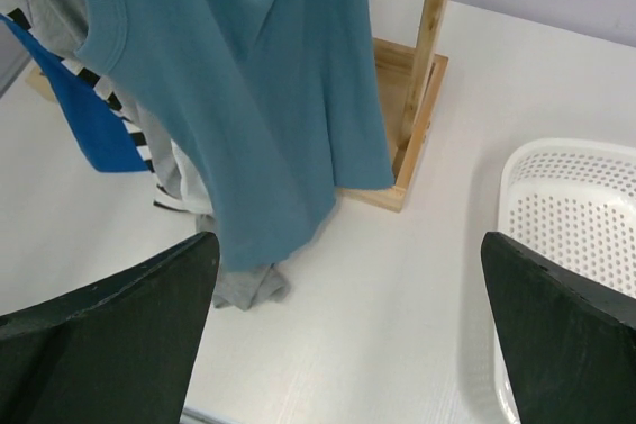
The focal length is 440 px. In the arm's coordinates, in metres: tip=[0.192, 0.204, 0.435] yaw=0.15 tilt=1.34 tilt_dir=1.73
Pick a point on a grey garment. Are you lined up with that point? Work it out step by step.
Grey garment: at (241, 289)
Going straight down, the gripper lands at: (354, 352)
Error right in the picture ≈ -0.140 m
Error up in the picture ≈ 0.070 m
Picture right, in the arm's axes = (cos(yaw), sin(yaw)) = (cos(0.15), sin(0.15)) = (0.989, 0.149)
Picture up, in the arm's axes = (-sin(yaw), cos(yaw)) = (-0.149, 0.989)
Move = error right × picture right + error up × picture up = -0.140 × (0.989, 0.149) + 0.070 × (-0.149, 0.989) = (-0.149, 0.048) m
Goal = tip + move = (0.192, 0.204) + (-0.149, 0.048) = (0.043, 0.252) m
Length of the move = √((-0.149)² + 0.048²) = 0.157 m
Lined up (within 0.02 m)? 0.157 ≥ 0.02, so no
